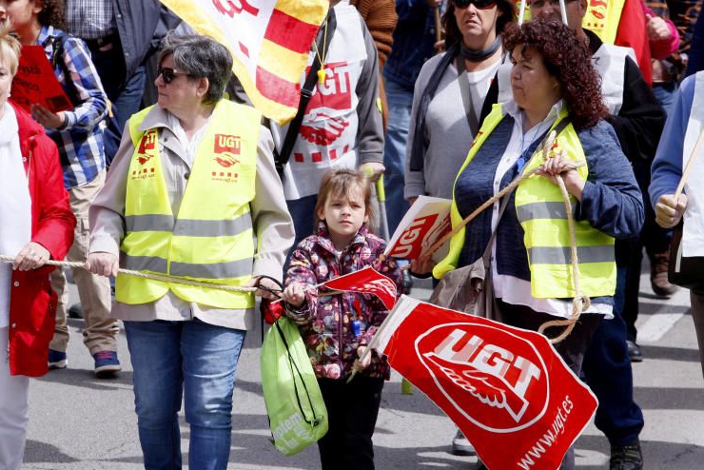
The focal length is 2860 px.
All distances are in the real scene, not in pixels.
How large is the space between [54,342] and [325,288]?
5594mm

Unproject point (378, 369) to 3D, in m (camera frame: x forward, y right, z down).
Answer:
(10.91, 0.10, 0.51)

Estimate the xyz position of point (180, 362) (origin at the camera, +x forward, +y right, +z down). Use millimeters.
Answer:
(11082, -666, 497)

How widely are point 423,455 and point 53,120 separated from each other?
9.28 ft

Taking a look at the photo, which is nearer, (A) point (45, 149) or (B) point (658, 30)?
(A) point (45, 149)

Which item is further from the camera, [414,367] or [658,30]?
[658,30]

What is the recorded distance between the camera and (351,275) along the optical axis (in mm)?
10664

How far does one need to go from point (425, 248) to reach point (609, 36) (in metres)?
3.15

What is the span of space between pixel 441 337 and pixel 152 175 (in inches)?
52.1

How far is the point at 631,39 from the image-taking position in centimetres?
1438

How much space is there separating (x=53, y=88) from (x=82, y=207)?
1.92 metres

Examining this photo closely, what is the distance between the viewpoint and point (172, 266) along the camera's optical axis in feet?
35.4

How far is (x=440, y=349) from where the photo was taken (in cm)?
1034

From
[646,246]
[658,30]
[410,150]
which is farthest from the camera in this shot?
[646,246]

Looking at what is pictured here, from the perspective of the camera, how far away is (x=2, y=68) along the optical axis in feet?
36.4

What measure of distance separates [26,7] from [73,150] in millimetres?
1210

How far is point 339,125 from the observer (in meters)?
15.2

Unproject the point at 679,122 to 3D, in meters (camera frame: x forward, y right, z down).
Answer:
(11.44, 1.31, -0.45)

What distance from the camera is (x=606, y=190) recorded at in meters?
10.3

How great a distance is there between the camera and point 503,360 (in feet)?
33.3

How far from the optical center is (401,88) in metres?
18.5

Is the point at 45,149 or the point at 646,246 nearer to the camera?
the point at 45,149

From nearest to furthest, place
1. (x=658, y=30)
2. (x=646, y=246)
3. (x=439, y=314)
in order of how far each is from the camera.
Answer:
(x=439, y=314) → (x=658, y=30) → (x=646, y=246)
